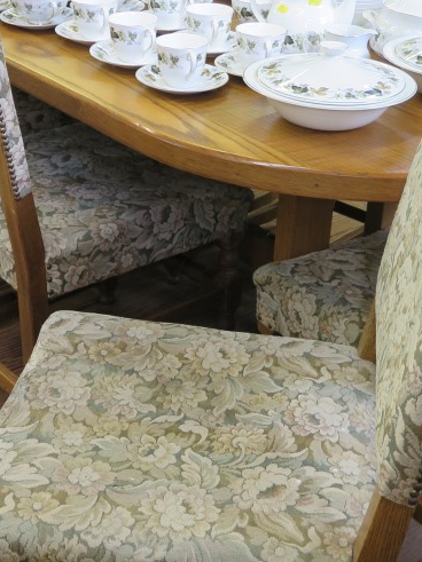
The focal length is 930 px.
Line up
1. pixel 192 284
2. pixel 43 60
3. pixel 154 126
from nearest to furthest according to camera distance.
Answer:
1. pixel 154 126
2. pixel 43 60
3. pixel 192 284

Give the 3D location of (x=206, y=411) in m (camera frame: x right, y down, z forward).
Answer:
(-0.01, 0.17, 1.20)

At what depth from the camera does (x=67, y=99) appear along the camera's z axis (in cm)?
153

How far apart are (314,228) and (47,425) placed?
70cm

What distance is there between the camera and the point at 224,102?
1.50 meters

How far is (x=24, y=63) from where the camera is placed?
1.64 metres

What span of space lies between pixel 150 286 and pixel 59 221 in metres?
0.68

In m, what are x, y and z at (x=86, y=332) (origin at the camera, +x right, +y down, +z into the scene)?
(-0.18, 0.07, 1.33)

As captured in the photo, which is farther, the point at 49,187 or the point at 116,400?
the point at 49,187

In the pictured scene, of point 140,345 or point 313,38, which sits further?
point 313,38

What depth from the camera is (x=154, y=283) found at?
7.74 feet

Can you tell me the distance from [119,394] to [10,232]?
46cm

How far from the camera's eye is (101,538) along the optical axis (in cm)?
101

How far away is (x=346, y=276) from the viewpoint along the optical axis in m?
1.57

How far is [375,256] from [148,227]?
43cm

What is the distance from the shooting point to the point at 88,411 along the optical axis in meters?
1.19

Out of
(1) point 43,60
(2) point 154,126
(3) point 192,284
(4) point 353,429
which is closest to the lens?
(4) point 353,429

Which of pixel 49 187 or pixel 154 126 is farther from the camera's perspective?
pixel 49 187

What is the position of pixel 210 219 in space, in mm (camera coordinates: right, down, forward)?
(-1, -123, 1846)

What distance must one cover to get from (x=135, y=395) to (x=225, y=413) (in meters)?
0.12

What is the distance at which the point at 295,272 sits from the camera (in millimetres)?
1582

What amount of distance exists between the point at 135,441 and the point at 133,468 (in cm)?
5

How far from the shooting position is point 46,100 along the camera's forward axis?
1599mm
